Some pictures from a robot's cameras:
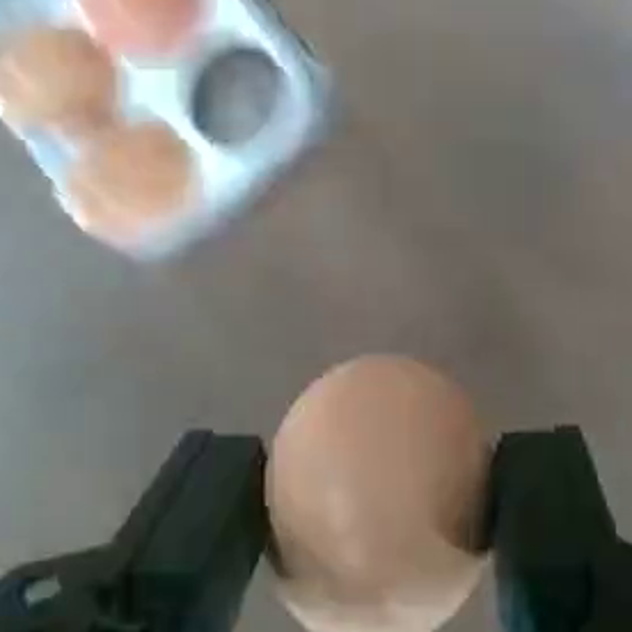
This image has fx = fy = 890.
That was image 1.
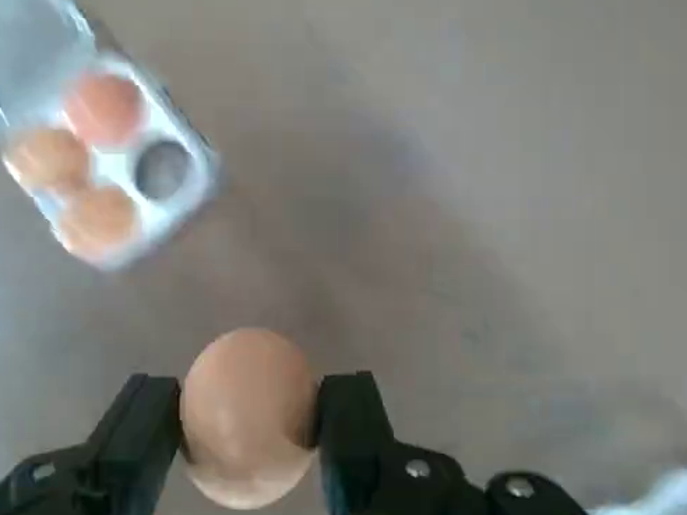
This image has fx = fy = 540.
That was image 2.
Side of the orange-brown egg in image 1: left.
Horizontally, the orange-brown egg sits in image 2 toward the left.
